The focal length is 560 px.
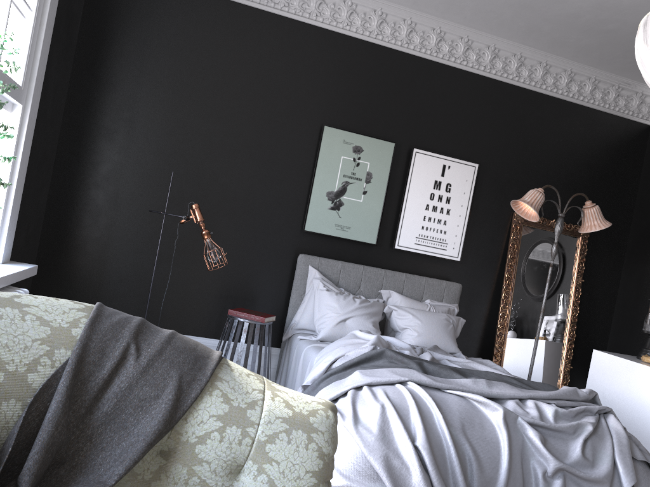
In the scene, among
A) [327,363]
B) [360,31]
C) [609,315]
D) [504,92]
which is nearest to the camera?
[327,363]

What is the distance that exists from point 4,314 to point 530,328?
5.79 m

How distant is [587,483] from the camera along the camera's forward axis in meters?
3.17

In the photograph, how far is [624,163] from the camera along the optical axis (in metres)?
6.51

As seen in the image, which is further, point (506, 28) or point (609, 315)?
point (609, 315)

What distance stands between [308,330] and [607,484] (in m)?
2.78

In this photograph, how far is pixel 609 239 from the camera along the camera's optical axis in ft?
21.4

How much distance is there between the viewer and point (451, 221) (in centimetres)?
595

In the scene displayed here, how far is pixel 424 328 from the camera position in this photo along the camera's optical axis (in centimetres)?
517

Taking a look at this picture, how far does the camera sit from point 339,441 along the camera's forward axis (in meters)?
3.02

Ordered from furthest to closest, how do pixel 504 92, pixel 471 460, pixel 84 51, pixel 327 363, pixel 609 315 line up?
1. pixel 609 315
2. pixel 504 92
3. pixel 84 51
4. pixel 327 363
5. pixel 471 460

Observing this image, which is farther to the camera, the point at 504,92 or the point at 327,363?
the point at 504,92

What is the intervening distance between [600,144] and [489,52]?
1.74m

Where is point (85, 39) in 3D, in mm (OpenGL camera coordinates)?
(-2132, 1916, -5008)

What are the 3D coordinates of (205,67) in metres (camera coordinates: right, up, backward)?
(-1.12, 1.76, -5.28)

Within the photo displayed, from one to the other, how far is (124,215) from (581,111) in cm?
503

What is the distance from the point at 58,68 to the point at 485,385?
4076mm

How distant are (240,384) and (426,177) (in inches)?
183

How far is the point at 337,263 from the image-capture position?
18.2 ft

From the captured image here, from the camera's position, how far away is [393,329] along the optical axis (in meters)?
5.35

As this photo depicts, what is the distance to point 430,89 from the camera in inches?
231

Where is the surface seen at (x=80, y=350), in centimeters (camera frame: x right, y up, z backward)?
(-56, -22, -129)

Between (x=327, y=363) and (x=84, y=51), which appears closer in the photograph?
(x=327, y=363)
